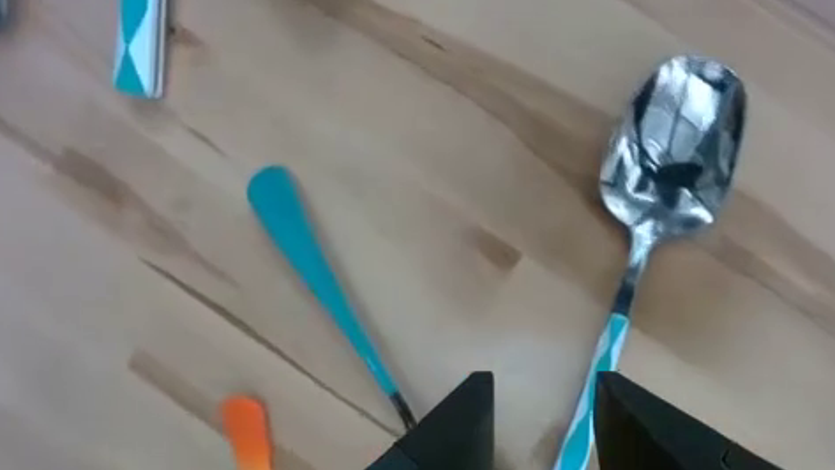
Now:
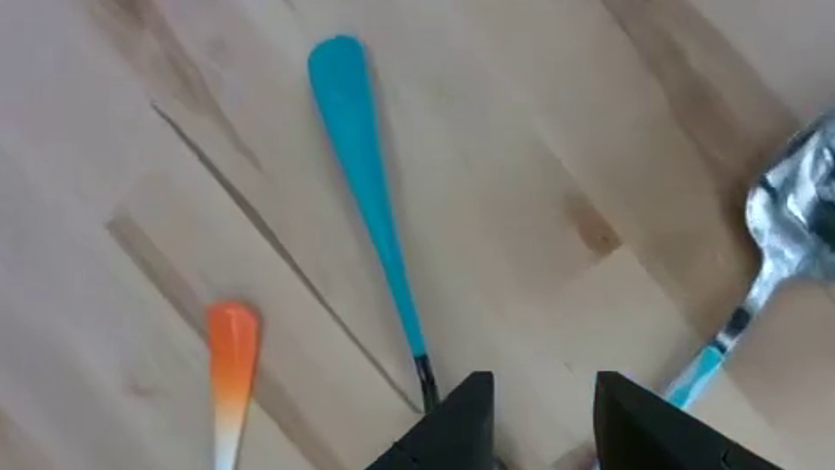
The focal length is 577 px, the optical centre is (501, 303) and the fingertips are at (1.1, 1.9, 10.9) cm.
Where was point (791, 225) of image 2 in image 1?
[639, 201]
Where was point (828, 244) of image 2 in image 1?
[669, 208]
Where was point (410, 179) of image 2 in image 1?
[346, 255]
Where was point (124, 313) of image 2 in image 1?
[157, 432]
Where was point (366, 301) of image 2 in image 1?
[340, 362]
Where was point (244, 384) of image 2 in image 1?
[265, 461]
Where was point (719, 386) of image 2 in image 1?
[634, 343]
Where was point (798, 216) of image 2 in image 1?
[638, 194]
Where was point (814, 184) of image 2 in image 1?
[639, 168]
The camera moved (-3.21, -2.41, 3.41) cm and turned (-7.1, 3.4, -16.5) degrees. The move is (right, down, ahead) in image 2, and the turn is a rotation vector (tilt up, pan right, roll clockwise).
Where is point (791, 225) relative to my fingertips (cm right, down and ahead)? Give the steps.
Match in image 1: (639, 201)
Lens distortion: small
With the camera's turn undone = (639, 201) rotated by (7.1, -3.4, 16.5) degrees = (640, 168)
Disparity in x = 640 - 791 = -151 px
Pixels from centre = 640 - 501 = 139 px
Depth = (focal length · move right - pixels from centre · move ahead) / disparity = (577 · (-3.21) - 139 · 3.41) / (-151) = (-1852.17 - 473.99) / (-151) = -2326.16 / (-151) = 15.4 cm
Right of the camera = (x - centre x) · depth / focal length = (791 - 501) · 15.4 / 577 = 7.7 cm
Down from the camera = (y - centre y) · depth / focal length = (225 - 303) · 15.4 / 577 = -2.1 cm
Offset = (right, down, depth) - fingertips = (7.7, -2.1, 15.4) - (1.1, 1.9, 10.9) = (6.6, -4.0, 4.5) cm
Between the fingers? no
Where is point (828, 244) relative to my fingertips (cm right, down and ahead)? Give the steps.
Match in image 1: (669, 208)
Lens distortion: small
With the camera's turn undone = (669, 208) rotated by (7.1, -3.4, 16.5) degrees = (667, 184)
Disparity in x = 667 - 828 = -161 px
Pixels from centre = 667 - 501 = 166 px
Depth = (focal length · move right - pixels from centre · move ahead) / disparity = (577 · (-3.21) - 166 · 3.41) / (-161) = (-1852.17 - 566.06) / (-161) = -2418.23 / (-161) = 15.0 cm
Right of the camera = (x - centre x) · depth / focal length = (828 - 501) · 15.0 / 577 = 8.5 cm
Down from the camera = (y - centre y) · depth / focal length = (244 - 303) · 15.0 / 577 = -1.5 cm
Offset = (right, down, depth) - fingertips = (8.5, -1.5, 15.0) - (1.1, 1.9, 10.9) = (7.4, -3.4, 4.1) cm
Between the fingers? no
